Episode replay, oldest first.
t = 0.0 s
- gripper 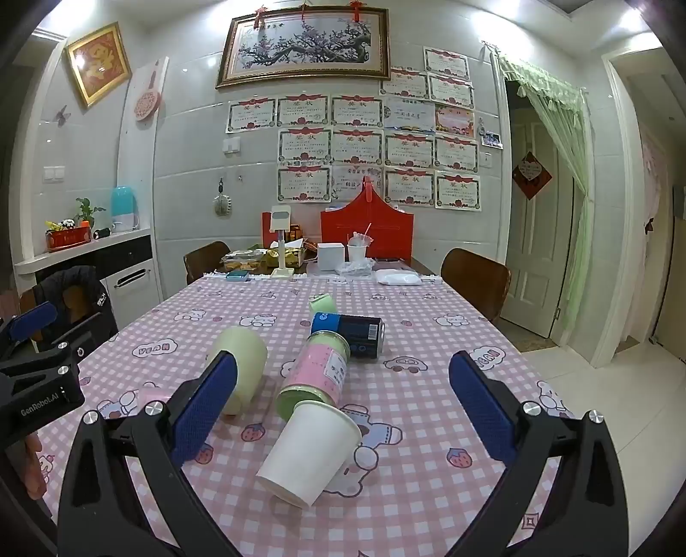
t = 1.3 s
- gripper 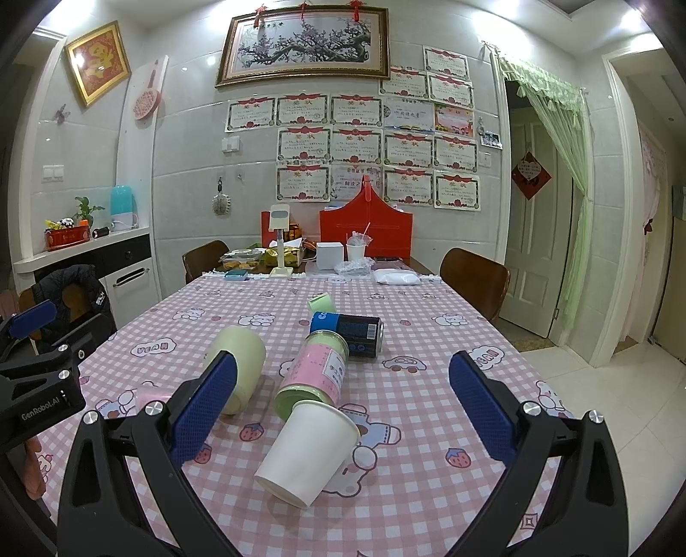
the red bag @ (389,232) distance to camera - 114.9 cm
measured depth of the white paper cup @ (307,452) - 18.0 cm
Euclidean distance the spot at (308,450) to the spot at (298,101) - 145.6 cm
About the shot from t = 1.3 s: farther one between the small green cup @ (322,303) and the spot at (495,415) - the small green cup @ (322,303)
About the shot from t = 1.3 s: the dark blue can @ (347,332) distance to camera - 40.1 cm
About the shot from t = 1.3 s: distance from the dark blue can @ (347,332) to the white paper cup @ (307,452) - 23.1 cm
